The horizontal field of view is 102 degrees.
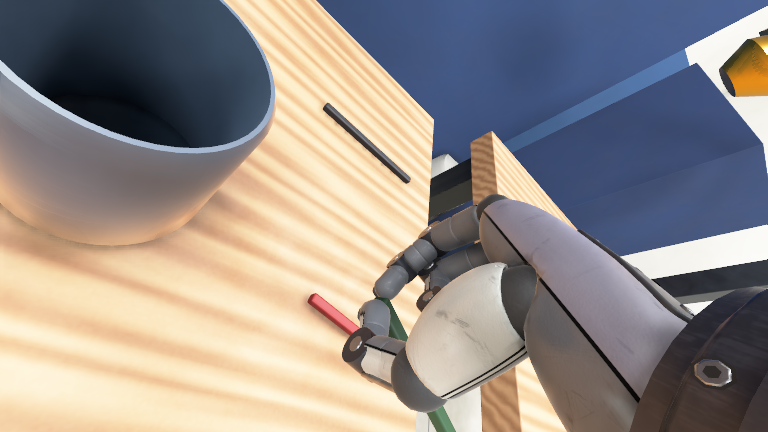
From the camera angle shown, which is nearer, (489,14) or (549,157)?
(489,14)

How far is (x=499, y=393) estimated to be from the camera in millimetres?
377

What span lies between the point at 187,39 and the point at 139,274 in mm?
126

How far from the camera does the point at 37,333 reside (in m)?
0.14

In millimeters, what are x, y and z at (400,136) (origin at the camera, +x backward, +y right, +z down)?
(-412, 22, -104)

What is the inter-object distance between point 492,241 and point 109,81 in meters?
0.22

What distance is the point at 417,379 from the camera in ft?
0.28

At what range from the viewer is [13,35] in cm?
12.3

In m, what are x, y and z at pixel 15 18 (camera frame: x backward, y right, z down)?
(-0.118, -0.138, -0.074)

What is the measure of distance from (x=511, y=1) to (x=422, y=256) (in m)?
1.18

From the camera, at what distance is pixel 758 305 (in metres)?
0.04

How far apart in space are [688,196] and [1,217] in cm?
144.3

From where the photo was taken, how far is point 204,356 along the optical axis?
18.0cm

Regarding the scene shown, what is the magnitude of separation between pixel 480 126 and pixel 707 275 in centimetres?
90.9

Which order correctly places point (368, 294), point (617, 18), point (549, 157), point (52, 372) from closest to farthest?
point (52, 372) < point (368, 294) < point (617, 18) < point (549, 157)

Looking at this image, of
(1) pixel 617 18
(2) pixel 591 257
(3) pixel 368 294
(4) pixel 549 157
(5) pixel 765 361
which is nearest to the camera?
(5) pixel 765 361

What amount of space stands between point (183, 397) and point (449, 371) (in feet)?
0.53

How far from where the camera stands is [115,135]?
94mm

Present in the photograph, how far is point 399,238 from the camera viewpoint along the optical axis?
33.9cm

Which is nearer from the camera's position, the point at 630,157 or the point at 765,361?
the point at 765,361

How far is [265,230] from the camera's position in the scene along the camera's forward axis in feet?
0.76

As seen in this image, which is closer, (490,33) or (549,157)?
(490,33)

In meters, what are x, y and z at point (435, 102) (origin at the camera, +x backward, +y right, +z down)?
(-1.338, 0.219, -0.482)
